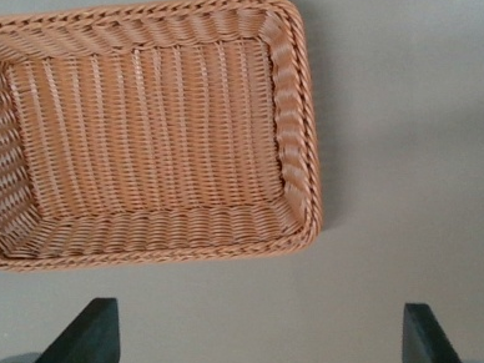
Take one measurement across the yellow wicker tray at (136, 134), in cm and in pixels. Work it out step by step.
Physical size ≈ 24.5 cm
Edges: (115, 6), (138, 262)
Size in the image = √((138 - 115)² + (262 - 6)²) = 257 px
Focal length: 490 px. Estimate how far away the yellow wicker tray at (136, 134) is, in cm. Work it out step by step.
Distance = focal length × physical size / size in the image = 490 × 24.5 / 257 = 46.7 cm
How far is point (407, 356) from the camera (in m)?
0.146
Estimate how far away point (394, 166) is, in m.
0.517
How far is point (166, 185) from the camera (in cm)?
51.8
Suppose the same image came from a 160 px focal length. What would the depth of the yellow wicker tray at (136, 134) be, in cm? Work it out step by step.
Distance = focal length × physical size / size in the image = 160 × 24.5 / 257 = 15.3 cm
